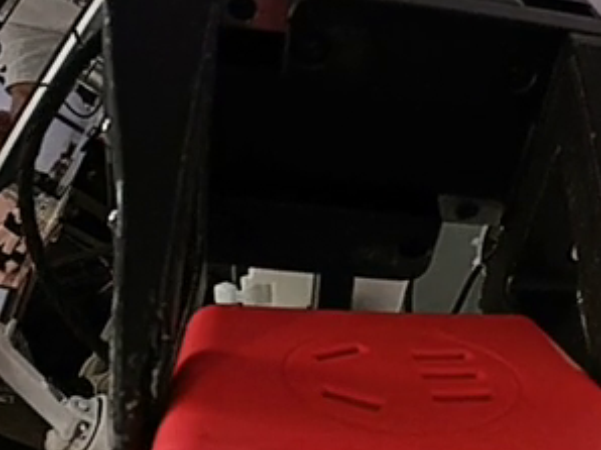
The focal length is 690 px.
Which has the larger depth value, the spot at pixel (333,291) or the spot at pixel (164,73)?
The spot at pixel (333,291).

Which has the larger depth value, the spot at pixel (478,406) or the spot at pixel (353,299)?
The spot at pixel (353,299).

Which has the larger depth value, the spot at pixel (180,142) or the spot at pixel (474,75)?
The spot at pixel (474,75).

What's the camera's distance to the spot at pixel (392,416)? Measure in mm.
70 millimetres.

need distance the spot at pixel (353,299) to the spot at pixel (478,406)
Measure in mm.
94 millimetres.

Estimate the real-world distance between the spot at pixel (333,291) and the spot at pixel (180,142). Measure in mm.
80 millimetres.

